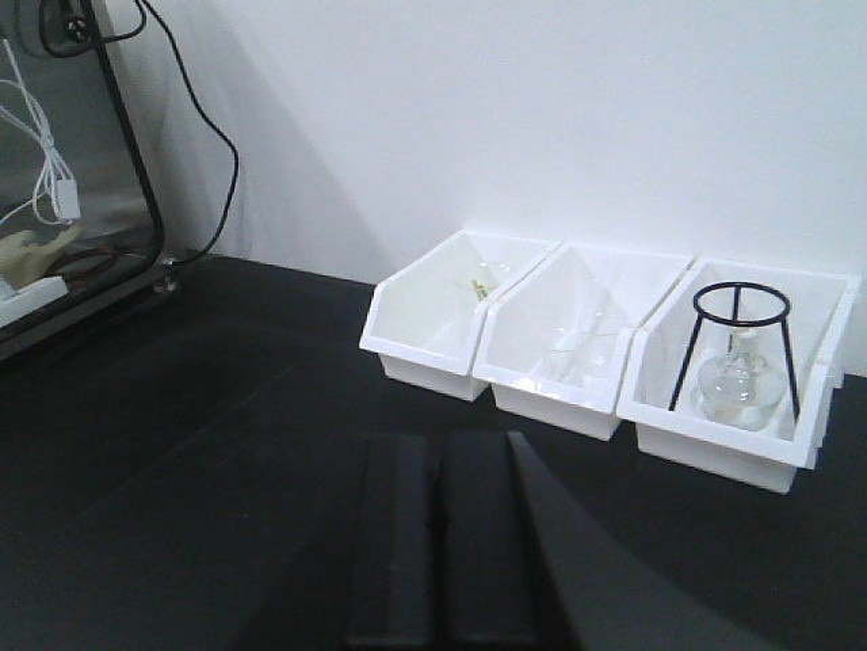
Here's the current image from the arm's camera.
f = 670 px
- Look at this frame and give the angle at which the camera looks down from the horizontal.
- about 28 degrees
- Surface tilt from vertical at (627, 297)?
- about 5 degrees
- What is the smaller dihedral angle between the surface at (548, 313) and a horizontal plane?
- about 87 degrees
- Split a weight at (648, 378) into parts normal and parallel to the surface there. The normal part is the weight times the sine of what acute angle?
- about 7 degrees
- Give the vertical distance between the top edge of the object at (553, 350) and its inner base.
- about 10 centimeters
